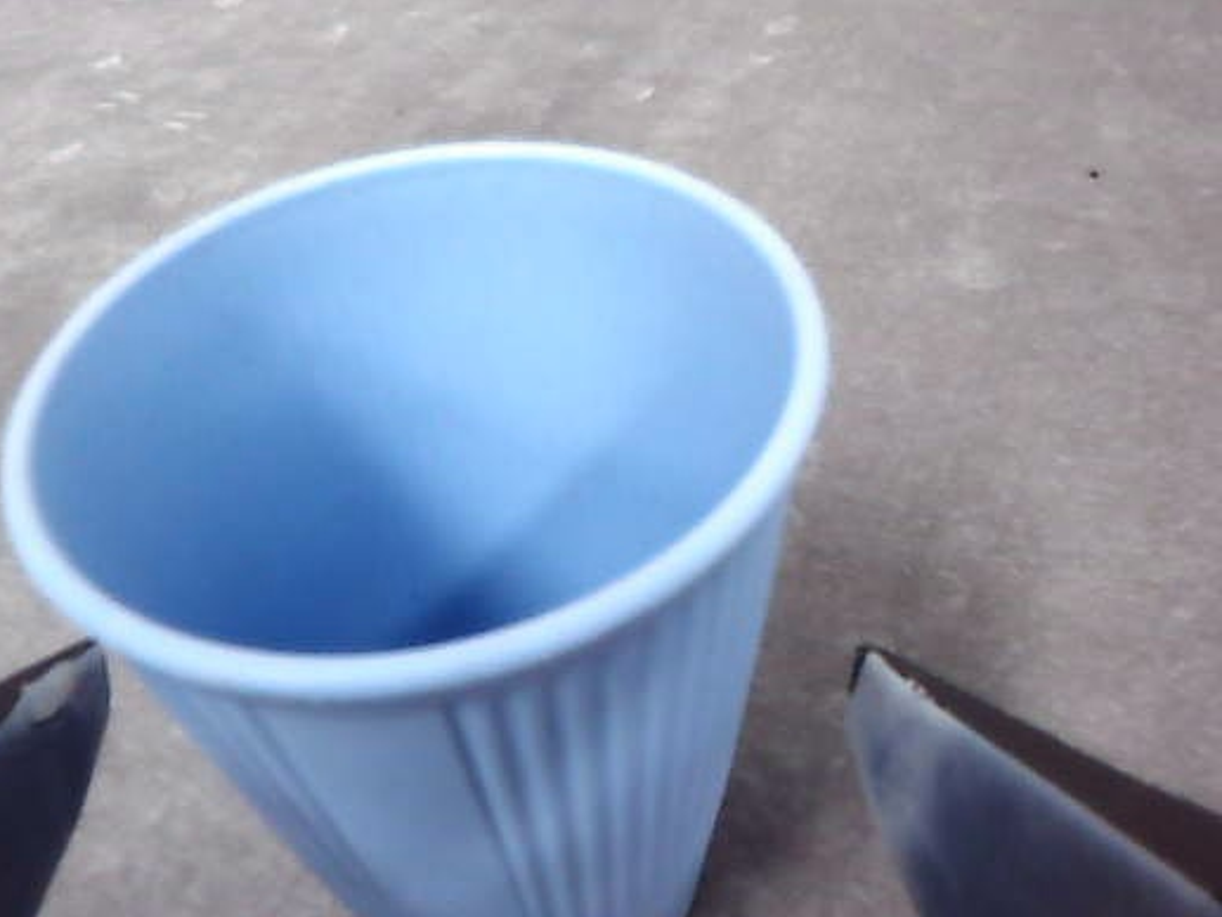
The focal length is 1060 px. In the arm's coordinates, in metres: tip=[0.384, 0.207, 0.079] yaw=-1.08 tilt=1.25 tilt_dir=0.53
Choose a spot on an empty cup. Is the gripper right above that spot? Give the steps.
Empty cup: at (440, 540)
Spot straight below the gripper: (520, 909)
Offset right in the image ≈ -0.008 m
Offset up in the image ≈ 0.035 m
Image right, in the arm's axes = (cos(yaw), sin(yaw)) = (cos(-1.08), sin(-1.08)) = (0.471, -0.882)
Image up, in the arm's axes = (-sin(yaw), cos(yaw)) = (0.882, 0.471)
Move = offset right × image right + offset up × image up = -0.008 × (0.471, -0.882) + 0.035 × (0.882, 0.471) = (0.027, 0.024) m
Target = tip + move = (0.384, 0.207) + (0.027, 0.024) = (0.411, 0.231) m
Distance to move = √(0.027² + 0.024²) = 0.036 m
Lined up (within 0.02 m)? 0.036 ≥ 0.02, so no
